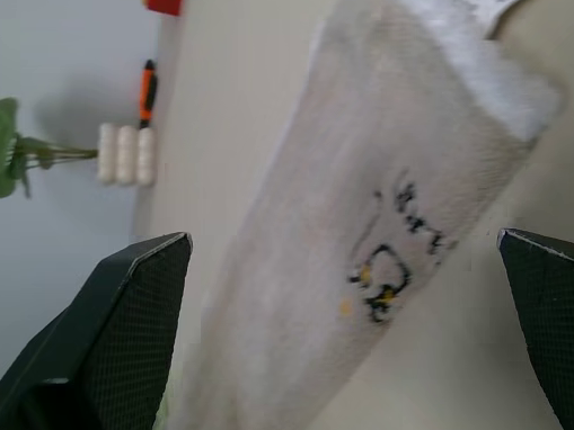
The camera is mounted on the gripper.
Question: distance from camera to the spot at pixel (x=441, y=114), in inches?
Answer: 5 in

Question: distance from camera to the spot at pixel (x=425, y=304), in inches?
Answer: 5 in

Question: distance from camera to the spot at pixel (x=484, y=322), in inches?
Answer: 4 in

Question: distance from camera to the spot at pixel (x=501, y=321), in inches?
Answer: 4 in

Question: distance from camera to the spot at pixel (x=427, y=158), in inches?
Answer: 5 in

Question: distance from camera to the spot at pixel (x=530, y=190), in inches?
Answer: 4 in

